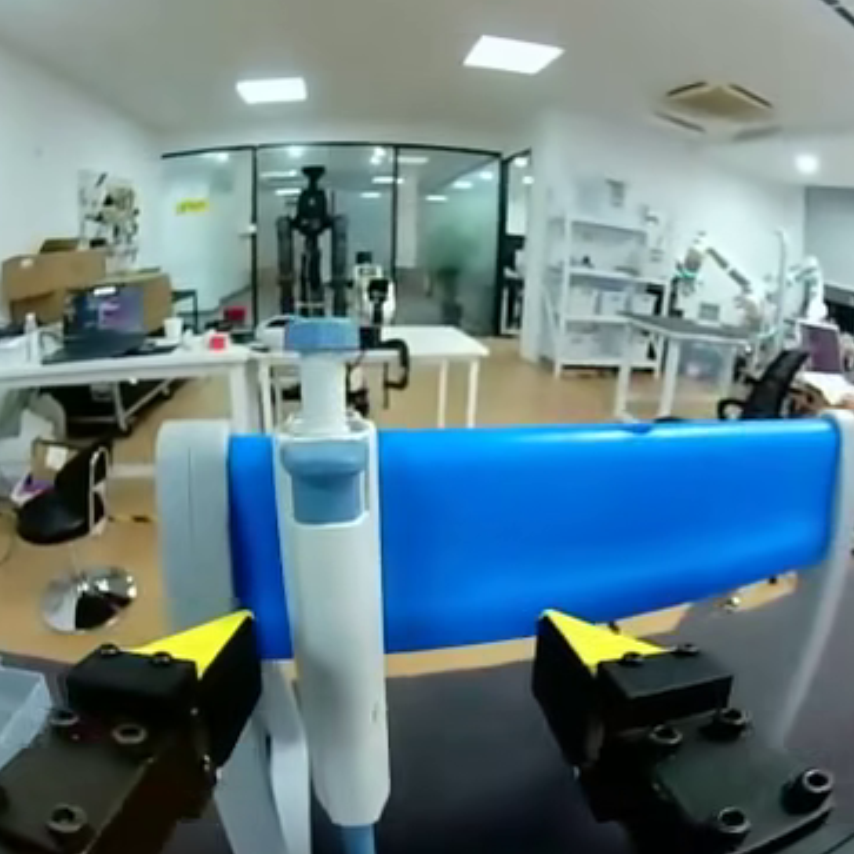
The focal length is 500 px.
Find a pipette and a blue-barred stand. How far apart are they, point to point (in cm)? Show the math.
Pipette: pixel (328, 598), depth ≈ 11.0 cm
Blue-barred stand: pixel (605, 523), depth ≈ 15.2 cm
Offset across the image ≈ 8.5 cm
Depth offset = 15.2 - 11.0 = 4.2 cm
Total distance = sqrt(offset across the image^2 + depth offset^2) = sqrt(8.5^2 + 4.2^2) = 9.5 cm
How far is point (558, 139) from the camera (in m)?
3.828
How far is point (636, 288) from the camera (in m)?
4.273
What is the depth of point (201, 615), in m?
0.130
